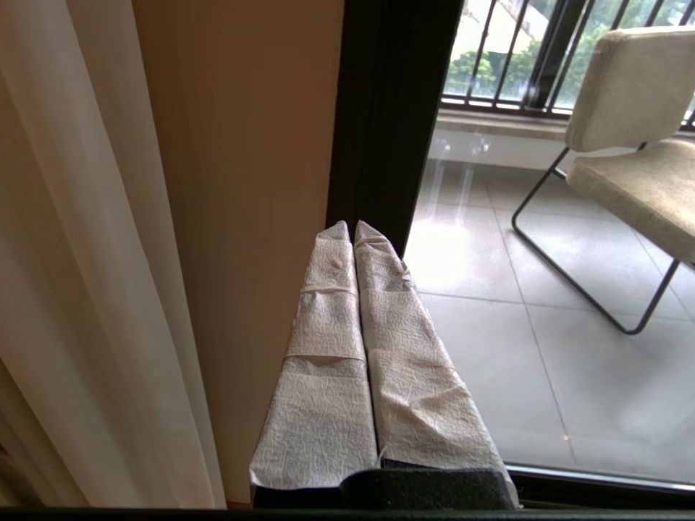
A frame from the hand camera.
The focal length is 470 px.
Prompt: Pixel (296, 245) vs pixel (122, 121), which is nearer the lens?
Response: Pixel (122, 121) is the nearer one.

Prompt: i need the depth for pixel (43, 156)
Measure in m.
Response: 0.30 metres.

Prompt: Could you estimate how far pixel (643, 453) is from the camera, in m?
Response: It's about 1.33 metres away.

